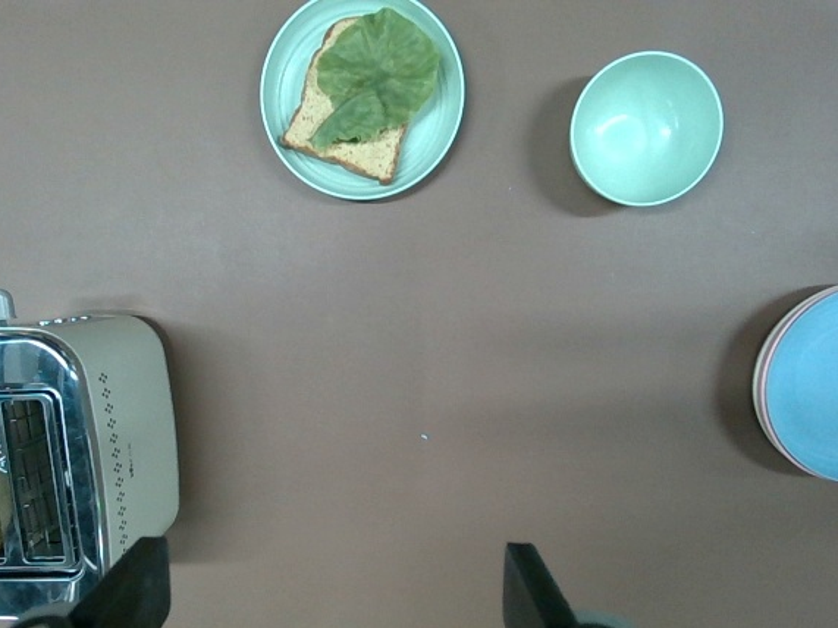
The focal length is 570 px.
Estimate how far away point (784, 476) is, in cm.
59.9
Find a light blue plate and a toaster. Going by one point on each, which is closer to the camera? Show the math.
Light blue plate: at (435, 125), depth ≈ 55.8 cm
Toaster: at (69, 396), depth ≈ 44.6 cm
Compare the depths: 44.6 < 55.8
Closer to the camera: toaster
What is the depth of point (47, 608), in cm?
48.4
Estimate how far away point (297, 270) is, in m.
0.60
